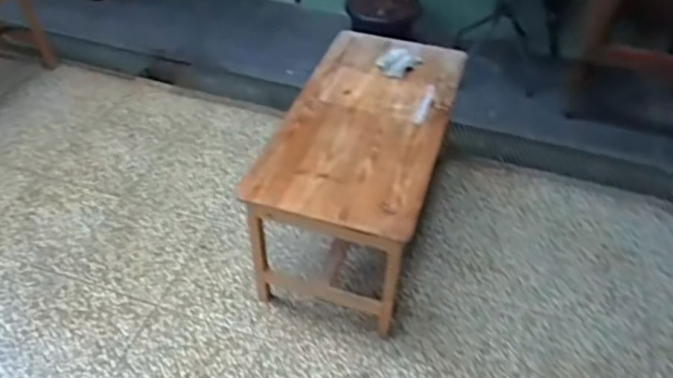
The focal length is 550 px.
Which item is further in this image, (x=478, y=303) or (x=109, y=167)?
(x=109, y=167)

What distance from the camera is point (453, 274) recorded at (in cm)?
193.8

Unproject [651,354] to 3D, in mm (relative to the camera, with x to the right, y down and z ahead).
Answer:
(989, 521, 1739)

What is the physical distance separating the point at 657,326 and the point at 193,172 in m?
1.780

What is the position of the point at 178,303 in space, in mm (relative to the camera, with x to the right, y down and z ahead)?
(-524, 378, 1831)

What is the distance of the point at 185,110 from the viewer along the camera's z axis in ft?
8.315

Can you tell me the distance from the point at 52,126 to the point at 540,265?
211.4cm

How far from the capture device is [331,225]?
1477 millimetres

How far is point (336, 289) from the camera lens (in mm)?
1845

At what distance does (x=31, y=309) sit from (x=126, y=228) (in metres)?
0.412

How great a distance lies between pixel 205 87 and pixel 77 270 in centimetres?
125.6

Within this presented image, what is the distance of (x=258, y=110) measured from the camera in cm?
252.2

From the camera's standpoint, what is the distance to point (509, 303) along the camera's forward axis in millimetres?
1861

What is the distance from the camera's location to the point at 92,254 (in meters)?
1.958

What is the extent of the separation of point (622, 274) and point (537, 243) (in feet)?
0.989

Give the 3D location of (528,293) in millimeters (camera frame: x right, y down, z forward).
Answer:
(656, 358, 1892)

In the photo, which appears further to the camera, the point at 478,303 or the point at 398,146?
the point at 478,303

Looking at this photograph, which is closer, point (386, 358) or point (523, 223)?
point (386, 358)

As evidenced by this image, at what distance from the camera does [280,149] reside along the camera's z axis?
1651 mm

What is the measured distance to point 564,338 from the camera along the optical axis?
177.1 centimetres

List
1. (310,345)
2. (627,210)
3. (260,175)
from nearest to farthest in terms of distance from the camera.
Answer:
(260,175), (310,345), (627,210)

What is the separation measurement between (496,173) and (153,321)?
142.9 cm

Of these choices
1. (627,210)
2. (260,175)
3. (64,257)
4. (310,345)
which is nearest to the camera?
(260,175)
